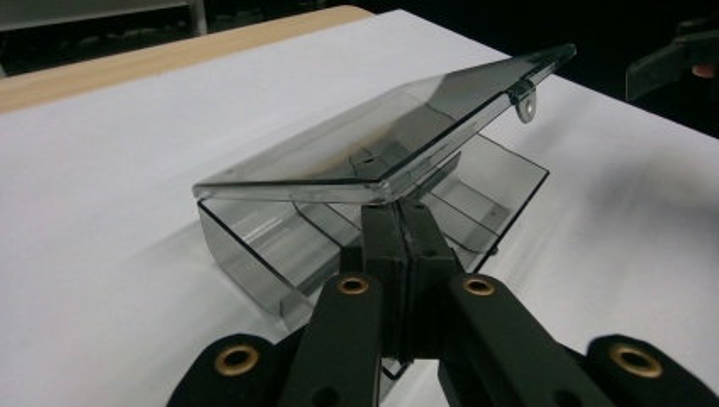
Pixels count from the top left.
Okay, the spot at x=312, y=284 versus the spot at x=309, y=38: which one's closer to the camera? The spot at x=312, y=284
Okay, the spot at x=667, y=175 versus the spot at x=29, y=238: which one's closer to the camera? The spot at x=29, y=238
Okay, the spot at x=158, y=33 versus the spot at x=406, y=346: which one's closer to the camera? The spot at x=406, y=346
How far do you reckon the spot at x=312, y=284 is from the spot at x=406, y=346 in centimeters? 13.3 centimetres
At what distance from the camera does the spot at x=119, y=51 appear in centimeters? 166.7 centimetres
How much is the distance from the spot at x=158, y=33 to the spot at x=667, y=175 in centimeters? 216.3 centimetres
